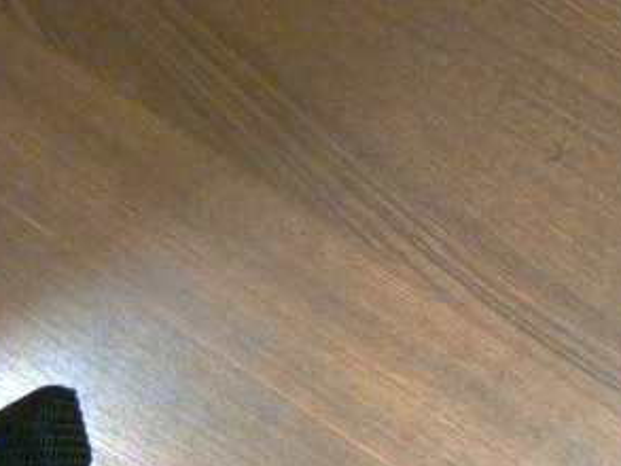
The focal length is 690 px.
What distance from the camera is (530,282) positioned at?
1.259 feet

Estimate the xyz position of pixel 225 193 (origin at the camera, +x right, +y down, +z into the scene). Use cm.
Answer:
(-4.9, -2.4, 42.2)

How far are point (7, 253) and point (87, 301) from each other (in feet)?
0.195

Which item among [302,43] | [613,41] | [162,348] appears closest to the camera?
[613,41]

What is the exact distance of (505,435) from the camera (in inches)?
15.44

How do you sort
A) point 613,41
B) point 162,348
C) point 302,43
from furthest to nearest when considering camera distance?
1. point 162,348
2. point 302,43
3. point 613,41

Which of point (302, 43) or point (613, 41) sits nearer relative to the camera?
point (613, 41)

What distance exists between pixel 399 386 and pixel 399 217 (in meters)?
0.098

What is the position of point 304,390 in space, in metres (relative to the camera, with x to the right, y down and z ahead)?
(-0.002, 0.092, 0.418)

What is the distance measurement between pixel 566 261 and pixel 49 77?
1.083 ft

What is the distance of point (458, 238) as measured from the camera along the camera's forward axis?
15.42 inches

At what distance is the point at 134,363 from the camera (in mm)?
440

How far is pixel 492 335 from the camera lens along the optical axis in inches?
15.37

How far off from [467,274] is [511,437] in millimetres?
97

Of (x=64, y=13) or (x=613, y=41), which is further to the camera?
(x=64, y=13)

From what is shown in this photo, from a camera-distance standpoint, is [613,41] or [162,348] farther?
[162,348]

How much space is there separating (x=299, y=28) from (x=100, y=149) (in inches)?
5.58

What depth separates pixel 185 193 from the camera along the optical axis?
1.402ft

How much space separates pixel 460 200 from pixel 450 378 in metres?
0.103

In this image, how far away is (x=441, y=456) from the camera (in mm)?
401

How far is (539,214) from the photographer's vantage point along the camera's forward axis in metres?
0.381

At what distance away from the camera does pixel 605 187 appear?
371 mm

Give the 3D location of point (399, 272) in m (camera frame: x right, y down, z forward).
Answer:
(0.053, 0.023, 0.401)
